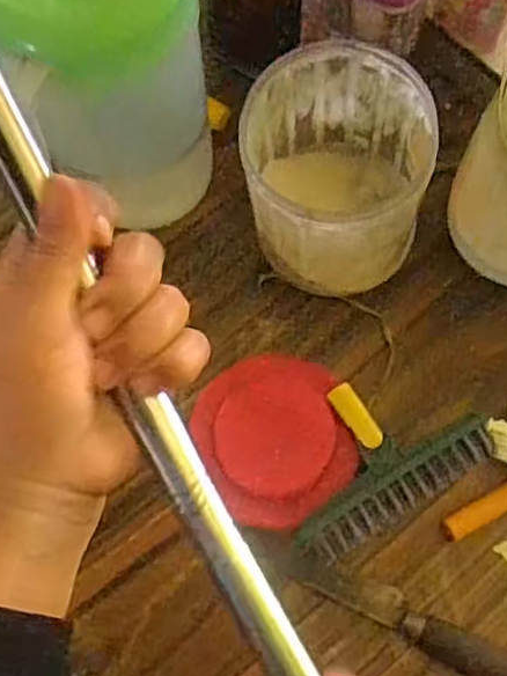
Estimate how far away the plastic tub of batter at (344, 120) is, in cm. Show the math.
Edges: (338, 39), (338, 297)
Physical span ≈ 21.2 cm
Span in the image = 297 - 39 = 258 px
Focal length ≈ 750 px
Depth = focal length × physical span / span in the image = 750 × 21.2 / 258 = 61.6 cm
